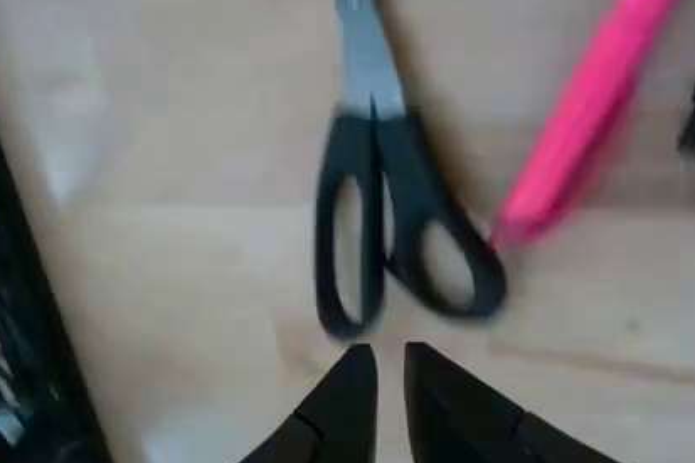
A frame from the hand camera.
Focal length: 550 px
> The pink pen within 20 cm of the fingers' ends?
Yes.
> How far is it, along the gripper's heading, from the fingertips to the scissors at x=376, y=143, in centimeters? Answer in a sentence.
Counting only the direction the gripper points, the scissors at x=376, y=143 are ahead of the jaw tips by 6.5 cm.
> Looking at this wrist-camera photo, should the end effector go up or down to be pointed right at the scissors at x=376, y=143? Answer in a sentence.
In the gripper's camera frame, the direction toward the scissors at x=376, y=143 is up.
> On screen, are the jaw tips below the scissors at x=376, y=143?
Yes.
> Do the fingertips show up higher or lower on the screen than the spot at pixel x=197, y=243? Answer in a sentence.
The fingertips are lower in the photo.
